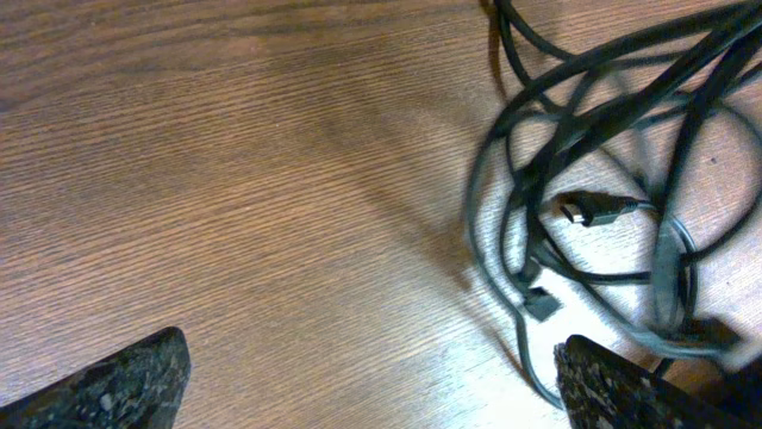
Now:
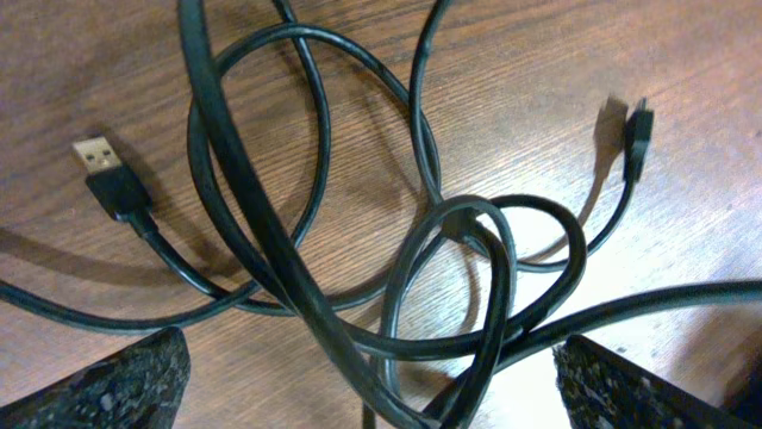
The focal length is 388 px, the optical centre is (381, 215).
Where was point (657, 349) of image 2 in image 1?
hidden
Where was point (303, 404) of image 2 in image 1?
hidden
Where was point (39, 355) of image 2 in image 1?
out of view
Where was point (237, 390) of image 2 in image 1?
[68, 352]
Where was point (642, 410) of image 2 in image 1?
on the gripper
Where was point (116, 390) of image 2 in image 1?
on the gripper
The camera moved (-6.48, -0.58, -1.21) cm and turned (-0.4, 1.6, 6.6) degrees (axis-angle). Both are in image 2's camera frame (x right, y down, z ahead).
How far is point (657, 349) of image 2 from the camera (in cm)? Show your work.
In image 1: hidden, so can't triangulate
Depth ≈ 26.6 cm
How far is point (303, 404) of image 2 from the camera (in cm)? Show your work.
In image 1: hidden, so can't triangulate
Depth ≈ 18.1 cm
